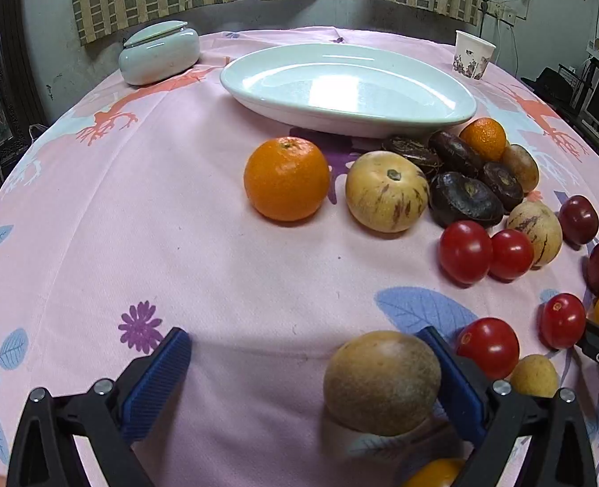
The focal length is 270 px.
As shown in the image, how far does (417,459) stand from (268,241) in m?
0.126

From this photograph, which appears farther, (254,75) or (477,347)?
(254,75)

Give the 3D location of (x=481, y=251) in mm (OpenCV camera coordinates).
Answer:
(89, 3, 112)

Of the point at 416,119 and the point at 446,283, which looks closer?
the point at 446,283

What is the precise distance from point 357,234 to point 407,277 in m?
0.036

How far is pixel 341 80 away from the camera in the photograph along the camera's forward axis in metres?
0.274

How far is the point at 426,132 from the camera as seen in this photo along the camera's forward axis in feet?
0.541

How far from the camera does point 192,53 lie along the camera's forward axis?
33.5 centimetres

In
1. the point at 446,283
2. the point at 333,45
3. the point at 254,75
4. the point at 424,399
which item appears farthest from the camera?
the point at 333,45

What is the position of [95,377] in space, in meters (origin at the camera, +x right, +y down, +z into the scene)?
(-0.099, 0.063, 0.092)

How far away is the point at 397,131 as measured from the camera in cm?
16.5

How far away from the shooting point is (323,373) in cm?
10.2

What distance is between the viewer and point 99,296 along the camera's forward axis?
119 mm

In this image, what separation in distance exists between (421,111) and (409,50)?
1.035 ft

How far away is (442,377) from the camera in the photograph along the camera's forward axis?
0.081m

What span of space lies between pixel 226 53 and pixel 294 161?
0.381 m

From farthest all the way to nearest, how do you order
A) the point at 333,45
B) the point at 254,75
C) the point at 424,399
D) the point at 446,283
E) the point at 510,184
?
the point at 333,45 > the point at 254,75 > the point at 510,184 > the point at 446,283 > the point at 424,399

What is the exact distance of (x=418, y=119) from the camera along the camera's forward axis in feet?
0.508

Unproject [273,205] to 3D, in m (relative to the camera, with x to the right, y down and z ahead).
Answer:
(-0.013, -0.019, 0.136)

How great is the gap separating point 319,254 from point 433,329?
66 mm

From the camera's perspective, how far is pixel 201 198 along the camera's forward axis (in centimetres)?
16.1

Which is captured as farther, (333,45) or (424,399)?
(333,45)

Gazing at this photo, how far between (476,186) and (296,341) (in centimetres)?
14.0
